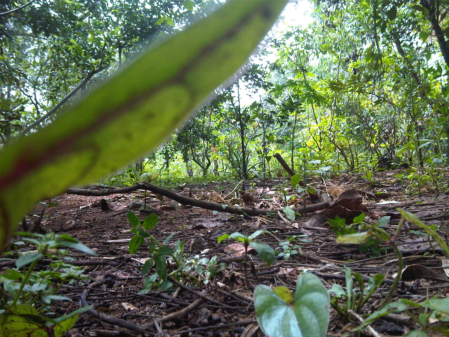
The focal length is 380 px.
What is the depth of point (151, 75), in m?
0.34
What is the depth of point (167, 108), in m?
0.34
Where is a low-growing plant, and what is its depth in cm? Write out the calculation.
Position in the image: (171, 255)
Endpoints: (128, 220), (208, 282)
Size in the image = sqrt((208 - 128)^2 + (282 - 220)^2) = 101 px
Actual size ≈ 17.8 cm
Distance = focal length * actual size / size in the image = 380 * 17.8 / 101 = 67.0 cm
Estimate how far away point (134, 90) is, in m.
0.33
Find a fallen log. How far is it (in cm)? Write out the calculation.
Position in the image: (192, 200)
Endpoints: (68, 189), (325, 207)
Size in the image = sqrt((325 - 68)^2 + (207 - 189)^2) = 258 px
Actual size ≈ 79.9 cm
Distance = focal length * actual size / size in the image = 380 * 79.9 / 258 = 117.7 cm
